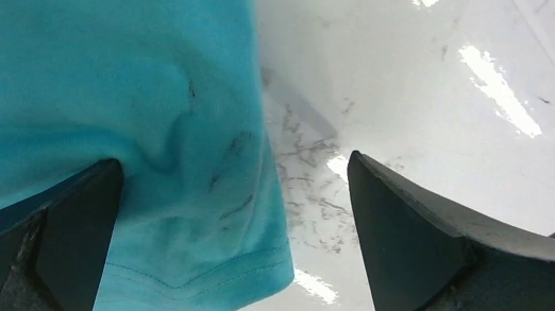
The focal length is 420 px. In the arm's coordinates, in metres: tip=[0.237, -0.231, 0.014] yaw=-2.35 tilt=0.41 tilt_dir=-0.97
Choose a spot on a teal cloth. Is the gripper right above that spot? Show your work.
Teal cloth: at (73, 21)
Spot straight below the gripper: (232, 166)
Error right in the image ≈ -0.045 m
Error up in the image ≈ 0.054 m
Image right, in the arm's axes = (cos(yaw), sin(yaw)) = (cos(-2.35), sin(-2.35)) = (-0.703, -0.711)
Image up, in the arm's axes = (-sin(yaw), cos(yaw)) = (0.711, -0.703)
Move = error right · image right + error up · image up = -0.045 · (-0.703, -0.711) + 0.054 · (0.711, -0.703) = (0.070, -0.006) m
Target = tip + move = (0.237, -0.231) + (0.070, -0.006) = (0.307, -0.237) m
Distance to move = √(0.070² + (-0.006)²) = 0.070 m
Lined up (within 0.02 m)? 0.070 ≥ 0.02, so no
